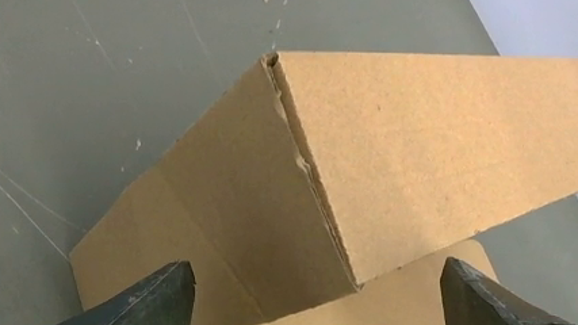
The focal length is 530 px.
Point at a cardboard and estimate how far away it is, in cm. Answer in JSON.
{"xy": [339, 167], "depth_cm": 13.2}
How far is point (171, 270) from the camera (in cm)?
13.5
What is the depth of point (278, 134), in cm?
13.1
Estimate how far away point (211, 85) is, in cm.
34.7
